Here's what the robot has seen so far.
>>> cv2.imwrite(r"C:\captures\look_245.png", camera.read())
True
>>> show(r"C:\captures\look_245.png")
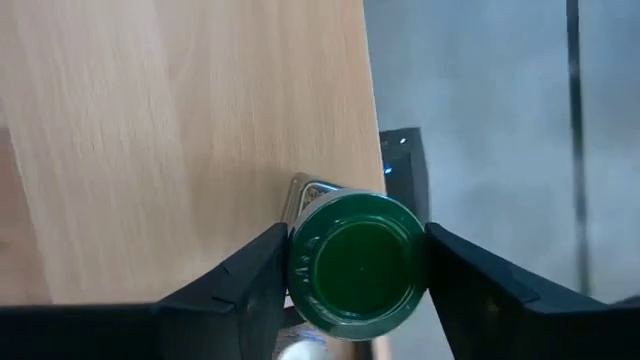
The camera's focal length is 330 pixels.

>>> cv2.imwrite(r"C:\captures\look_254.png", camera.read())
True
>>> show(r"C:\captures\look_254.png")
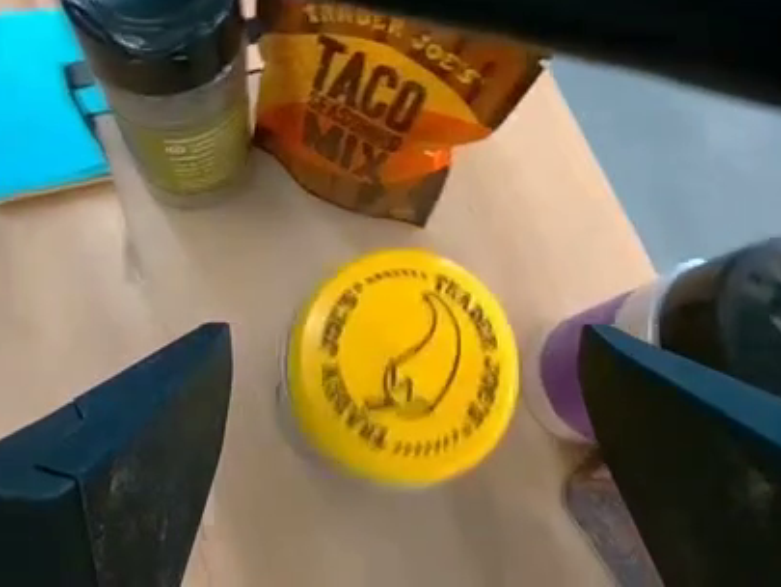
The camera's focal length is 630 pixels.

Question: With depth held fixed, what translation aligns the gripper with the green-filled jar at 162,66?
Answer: 56 millimetres left and 42 millimetres up

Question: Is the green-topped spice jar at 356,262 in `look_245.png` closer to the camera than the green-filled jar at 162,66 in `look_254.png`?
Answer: yes

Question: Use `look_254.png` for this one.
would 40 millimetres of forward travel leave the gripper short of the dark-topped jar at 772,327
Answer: no

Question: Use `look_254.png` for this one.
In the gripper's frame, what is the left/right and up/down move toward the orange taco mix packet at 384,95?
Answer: 0 millimetres left and 32 millimetres up

